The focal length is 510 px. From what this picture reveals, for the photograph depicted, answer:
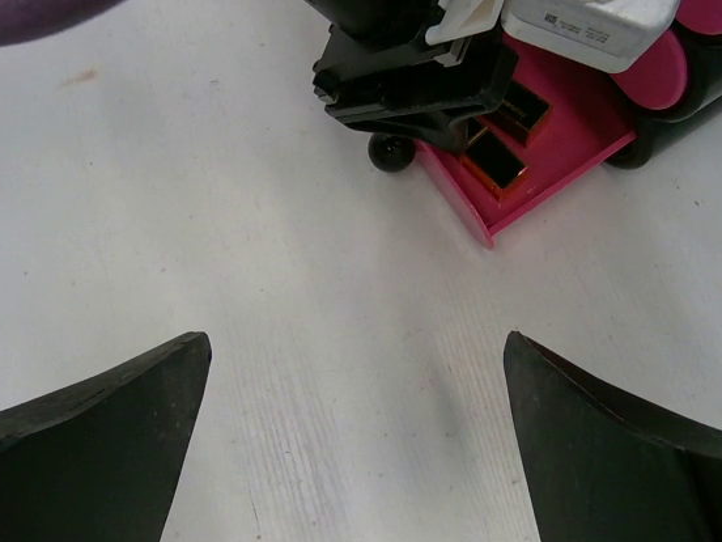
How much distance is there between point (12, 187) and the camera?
0.386 metres

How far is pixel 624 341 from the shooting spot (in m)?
0.308

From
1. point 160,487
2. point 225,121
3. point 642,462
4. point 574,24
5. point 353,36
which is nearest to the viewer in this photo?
point 642,462

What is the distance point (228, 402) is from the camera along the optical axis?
1.078ft

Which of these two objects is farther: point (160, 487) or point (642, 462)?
point (160, 487)

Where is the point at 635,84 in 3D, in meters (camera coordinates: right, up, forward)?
(0.142, 0.097, 0.263)

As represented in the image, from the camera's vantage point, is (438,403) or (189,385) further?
(438,403)

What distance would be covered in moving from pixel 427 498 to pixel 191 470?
148mm

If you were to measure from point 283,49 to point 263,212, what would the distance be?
0.420ft

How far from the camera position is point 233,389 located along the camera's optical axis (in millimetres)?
330

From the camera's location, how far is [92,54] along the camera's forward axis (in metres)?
0.406

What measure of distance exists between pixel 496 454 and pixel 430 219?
0.155m

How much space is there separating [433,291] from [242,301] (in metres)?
0.127

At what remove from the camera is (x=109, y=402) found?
9.6 centimetres

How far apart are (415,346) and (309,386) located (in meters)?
0.072

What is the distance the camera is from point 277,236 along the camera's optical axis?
13.84 inches

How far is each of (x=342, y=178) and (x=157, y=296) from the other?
0.149m

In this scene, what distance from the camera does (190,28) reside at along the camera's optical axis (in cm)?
40.1

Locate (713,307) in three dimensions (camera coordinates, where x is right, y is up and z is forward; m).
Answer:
(0.218, -0.022, 0.307)

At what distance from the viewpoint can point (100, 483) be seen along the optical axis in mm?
93

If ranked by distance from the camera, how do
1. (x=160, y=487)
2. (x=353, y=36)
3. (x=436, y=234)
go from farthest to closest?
(x=436, y=234) > (x=353, y=36) > (x=160, y=487)

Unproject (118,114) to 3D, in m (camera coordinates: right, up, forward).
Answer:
(-0.181, 0.116, 0.390)

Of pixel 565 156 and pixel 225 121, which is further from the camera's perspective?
pixel 225 121
